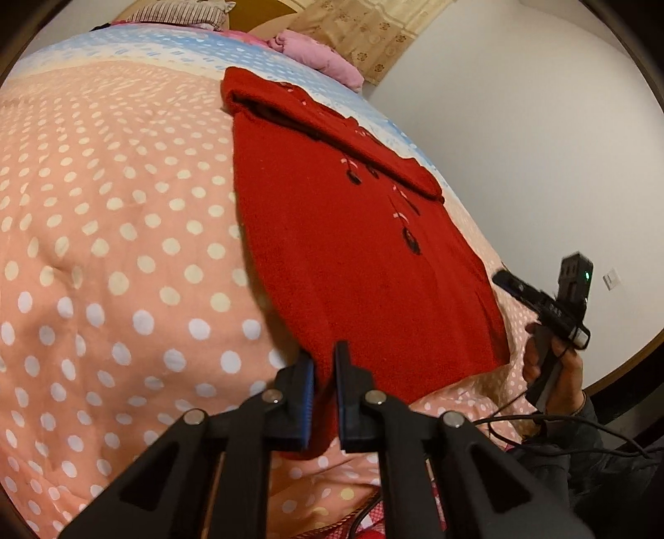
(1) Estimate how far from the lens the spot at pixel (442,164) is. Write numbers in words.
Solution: one hundred fifty-six centimetres
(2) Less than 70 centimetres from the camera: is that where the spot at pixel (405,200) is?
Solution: yes
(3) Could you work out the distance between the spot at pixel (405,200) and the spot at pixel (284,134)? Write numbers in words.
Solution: seventeen centimetres
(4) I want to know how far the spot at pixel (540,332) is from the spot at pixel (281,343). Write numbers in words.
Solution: thirty-six centimetres
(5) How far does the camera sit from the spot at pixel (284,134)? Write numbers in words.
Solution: twenty-three centimetres
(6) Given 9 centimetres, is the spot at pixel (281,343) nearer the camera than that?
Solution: no
